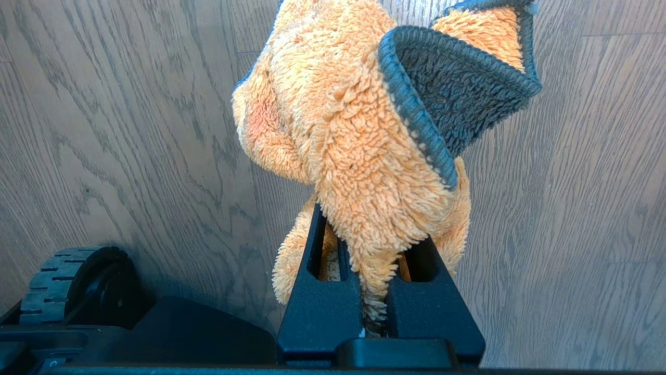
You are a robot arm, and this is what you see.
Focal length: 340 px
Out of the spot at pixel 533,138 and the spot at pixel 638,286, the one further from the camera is the spot at pixel 638,286.
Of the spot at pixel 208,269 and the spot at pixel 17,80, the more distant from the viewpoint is the spot at pixel 208,269.
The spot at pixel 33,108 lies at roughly 39.6 cm from the camera.
